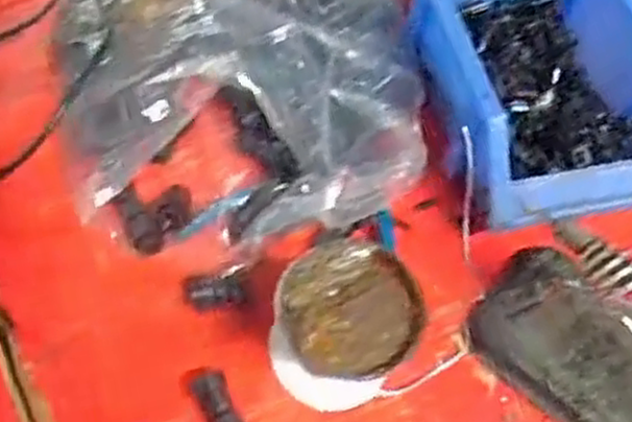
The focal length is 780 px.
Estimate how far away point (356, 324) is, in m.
0.357
